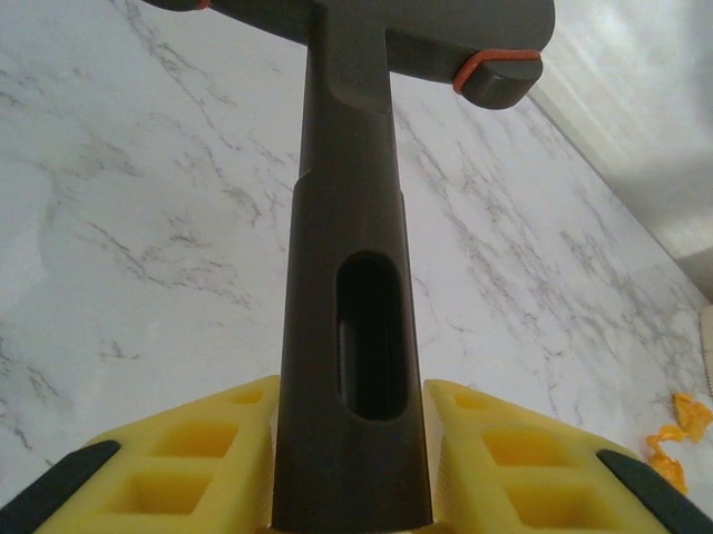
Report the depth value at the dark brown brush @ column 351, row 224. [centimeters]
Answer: Roughly 7.8 cm from the viewpoint.
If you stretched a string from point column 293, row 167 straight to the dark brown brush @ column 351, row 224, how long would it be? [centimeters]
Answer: Estimated: 20.6 cm.
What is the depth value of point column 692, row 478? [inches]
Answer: 17.1 in or so.
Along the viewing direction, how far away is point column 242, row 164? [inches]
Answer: Around 9.9 in.
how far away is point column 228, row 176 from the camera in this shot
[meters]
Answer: 0.244 m, roughly.
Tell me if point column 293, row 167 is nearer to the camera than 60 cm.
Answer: yes
